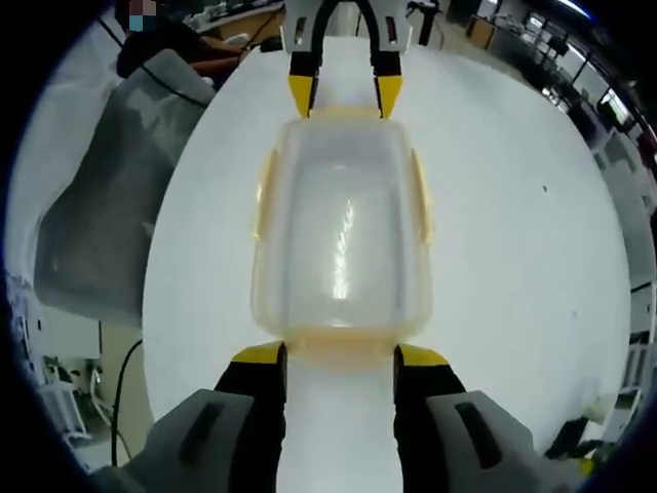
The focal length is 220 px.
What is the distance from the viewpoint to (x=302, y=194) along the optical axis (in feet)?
0.710

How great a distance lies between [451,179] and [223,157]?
0.285 m

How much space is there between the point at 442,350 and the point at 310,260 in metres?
0.151

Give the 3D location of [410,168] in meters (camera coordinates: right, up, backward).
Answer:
(0.081, 0.091, -0.225)

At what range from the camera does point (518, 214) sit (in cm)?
21.0

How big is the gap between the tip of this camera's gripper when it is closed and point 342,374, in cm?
6.6

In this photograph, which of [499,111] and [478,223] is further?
[499,111]

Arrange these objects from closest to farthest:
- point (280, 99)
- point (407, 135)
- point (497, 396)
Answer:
point (497, 396), point (407, 135), point (280, 99)

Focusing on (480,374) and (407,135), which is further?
(407,135)

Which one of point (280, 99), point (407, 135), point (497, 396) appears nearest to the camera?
point (497, 396)

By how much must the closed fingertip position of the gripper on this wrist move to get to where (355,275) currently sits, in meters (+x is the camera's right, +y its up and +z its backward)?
(0.004, 0.032, -0.064)

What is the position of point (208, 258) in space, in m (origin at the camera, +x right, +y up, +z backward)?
(-0.135, -0.009, -0.198)

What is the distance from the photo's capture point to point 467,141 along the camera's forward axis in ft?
0.797

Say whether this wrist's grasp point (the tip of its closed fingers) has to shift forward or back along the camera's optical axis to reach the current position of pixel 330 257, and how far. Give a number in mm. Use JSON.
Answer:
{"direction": "forward", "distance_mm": 69}

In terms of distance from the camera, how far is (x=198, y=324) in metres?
0.178

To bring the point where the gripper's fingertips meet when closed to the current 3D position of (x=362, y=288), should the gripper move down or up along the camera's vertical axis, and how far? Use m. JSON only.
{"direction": "up", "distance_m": 0.022}

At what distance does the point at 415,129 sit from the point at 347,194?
5.61 inches

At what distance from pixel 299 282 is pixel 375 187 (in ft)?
0.401

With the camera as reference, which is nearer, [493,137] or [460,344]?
[460,344]

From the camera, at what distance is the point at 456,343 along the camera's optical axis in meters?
0.171

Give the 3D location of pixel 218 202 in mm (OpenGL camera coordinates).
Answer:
(-136, 53, -217)

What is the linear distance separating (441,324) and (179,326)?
0.874 ft

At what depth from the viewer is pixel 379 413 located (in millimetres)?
154

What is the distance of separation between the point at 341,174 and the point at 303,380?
20.7cm

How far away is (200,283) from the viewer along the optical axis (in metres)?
0.190

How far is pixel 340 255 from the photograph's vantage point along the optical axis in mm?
197

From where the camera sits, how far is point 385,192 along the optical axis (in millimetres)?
216
